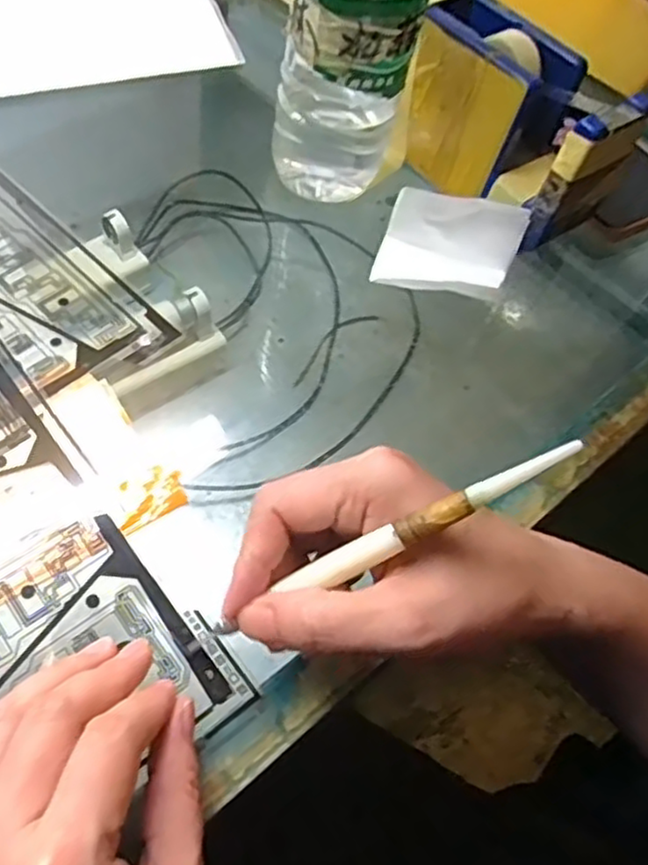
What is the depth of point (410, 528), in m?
0.231
